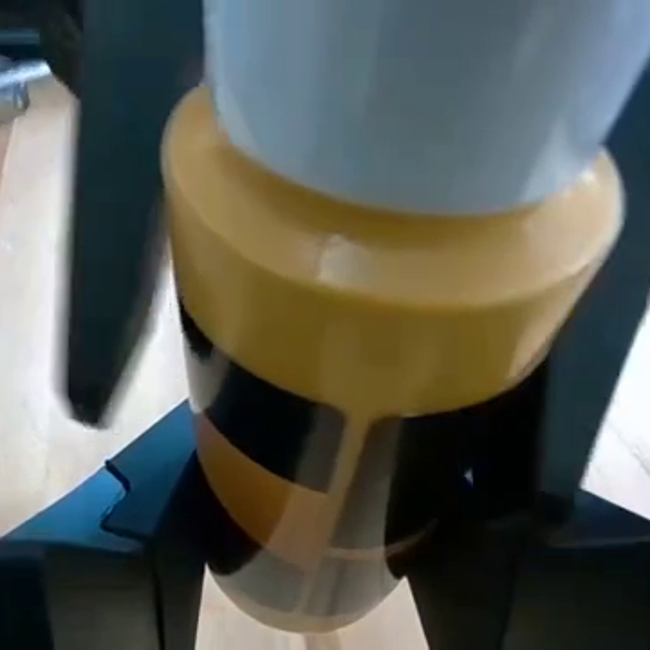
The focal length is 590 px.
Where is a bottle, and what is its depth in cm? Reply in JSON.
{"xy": [394, 183], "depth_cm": 4.5}
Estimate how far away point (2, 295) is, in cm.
30.5
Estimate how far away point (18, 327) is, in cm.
28.9
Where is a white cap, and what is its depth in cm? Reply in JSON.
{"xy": [430, 107], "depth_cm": 4.1}
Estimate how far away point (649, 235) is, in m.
0.061
